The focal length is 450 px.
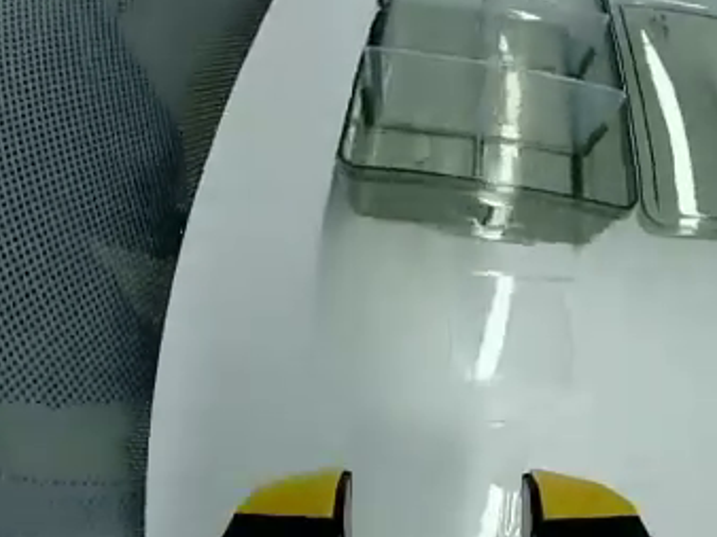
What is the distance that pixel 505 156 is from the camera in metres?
0.21

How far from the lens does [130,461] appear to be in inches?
7.26

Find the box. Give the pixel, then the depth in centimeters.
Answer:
(488, 109), 19.1 centimeters

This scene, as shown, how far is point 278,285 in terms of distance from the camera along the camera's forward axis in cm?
19.7

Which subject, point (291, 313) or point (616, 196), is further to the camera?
point (291, 313)

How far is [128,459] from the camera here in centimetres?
18.4

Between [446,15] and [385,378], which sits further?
[446,15]

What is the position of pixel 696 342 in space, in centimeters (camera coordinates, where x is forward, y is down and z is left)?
(17.3, 3.7, -16.6)

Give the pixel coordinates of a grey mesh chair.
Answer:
(5, 204)

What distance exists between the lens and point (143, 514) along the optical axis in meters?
0.18

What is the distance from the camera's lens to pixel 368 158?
21.2 cm

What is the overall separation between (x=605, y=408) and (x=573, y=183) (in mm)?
110

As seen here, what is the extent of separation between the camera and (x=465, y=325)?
186 millimetres

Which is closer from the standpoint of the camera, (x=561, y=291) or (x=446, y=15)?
(x=561, y=291)

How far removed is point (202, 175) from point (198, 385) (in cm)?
10.4

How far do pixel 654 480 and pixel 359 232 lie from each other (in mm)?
182

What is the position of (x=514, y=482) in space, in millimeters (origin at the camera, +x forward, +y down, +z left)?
(164, 90, -63)

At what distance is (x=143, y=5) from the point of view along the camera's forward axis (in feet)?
0.68

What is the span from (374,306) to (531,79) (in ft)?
0.39
